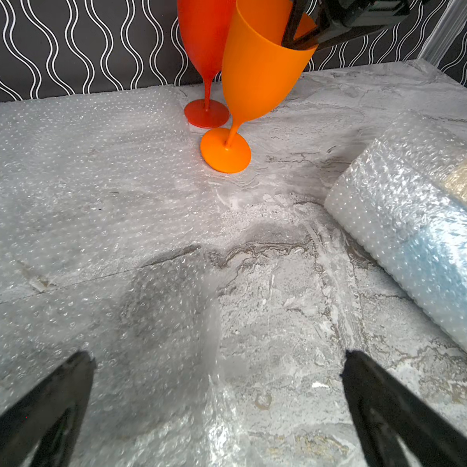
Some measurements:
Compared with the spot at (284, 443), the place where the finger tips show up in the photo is higher.
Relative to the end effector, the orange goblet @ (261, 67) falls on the right.
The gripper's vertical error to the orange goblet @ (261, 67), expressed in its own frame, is 9.8 cm up.
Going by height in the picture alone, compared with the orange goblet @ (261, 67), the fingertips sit lower.
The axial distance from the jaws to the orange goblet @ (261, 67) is 21.1 cm.
